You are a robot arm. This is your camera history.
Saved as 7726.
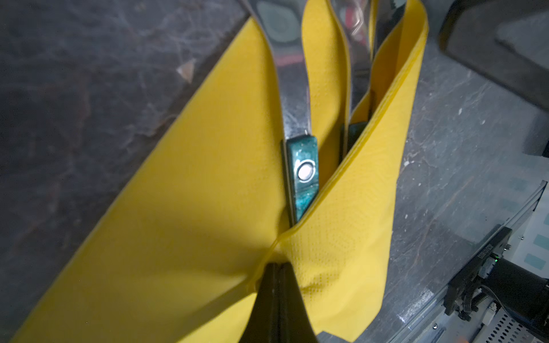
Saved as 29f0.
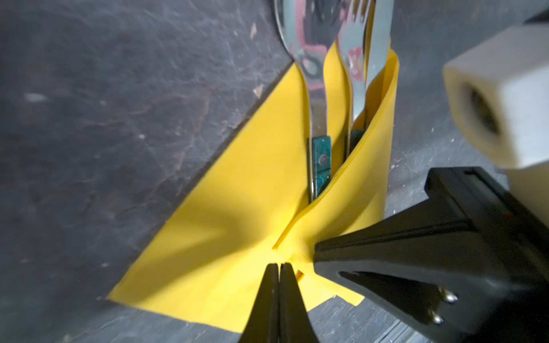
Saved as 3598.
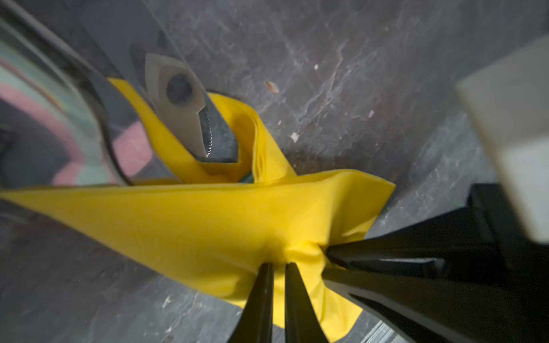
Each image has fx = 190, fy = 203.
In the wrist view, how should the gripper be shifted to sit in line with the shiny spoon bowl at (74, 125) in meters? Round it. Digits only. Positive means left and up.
(0.06, 0.07)

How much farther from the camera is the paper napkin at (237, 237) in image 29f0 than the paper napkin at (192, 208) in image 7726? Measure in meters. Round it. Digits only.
0.04

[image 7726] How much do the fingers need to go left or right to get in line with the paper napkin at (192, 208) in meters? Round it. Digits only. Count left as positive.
0.03

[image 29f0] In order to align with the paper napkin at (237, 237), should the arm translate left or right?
left

